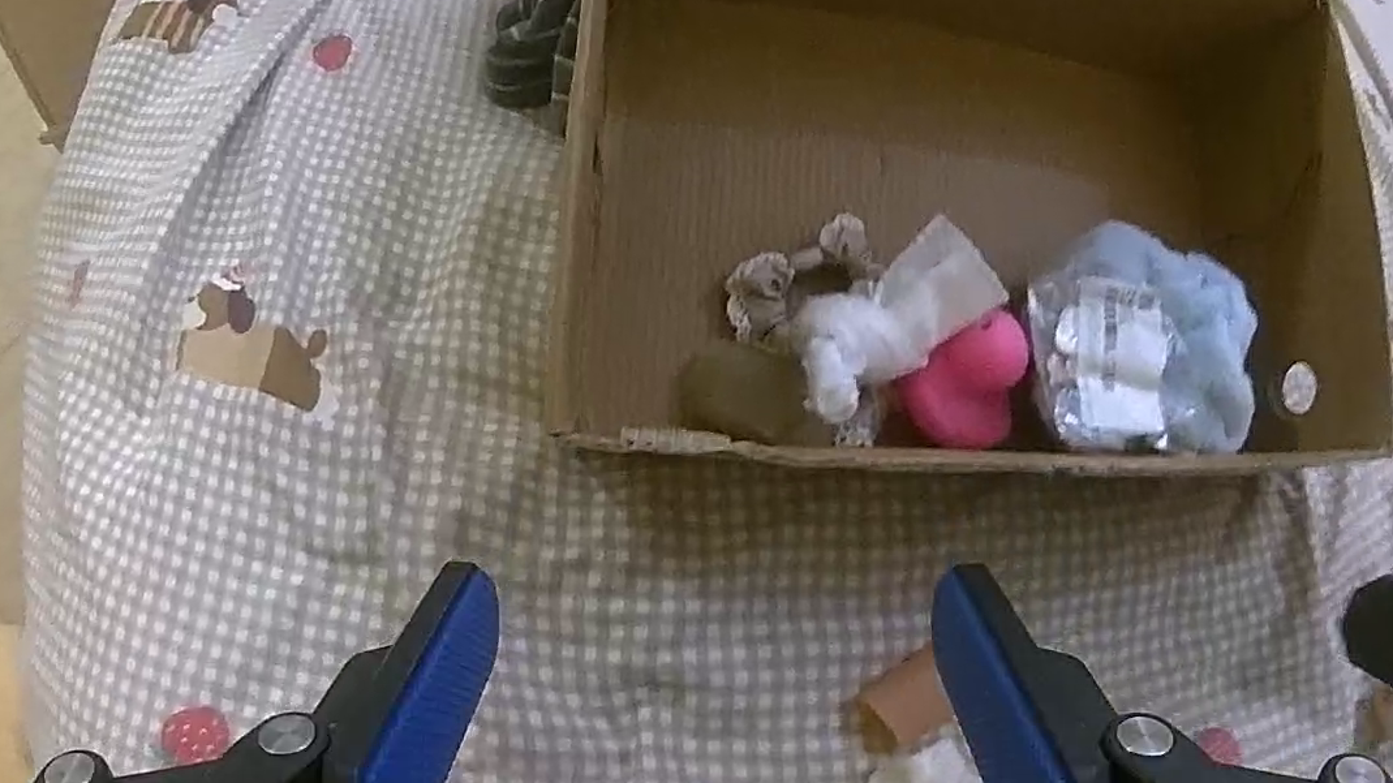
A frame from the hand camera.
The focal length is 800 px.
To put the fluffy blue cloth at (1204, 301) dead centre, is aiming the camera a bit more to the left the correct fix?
No
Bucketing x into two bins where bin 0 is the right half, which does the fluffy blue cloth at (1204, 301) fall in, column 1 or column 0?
Column 0
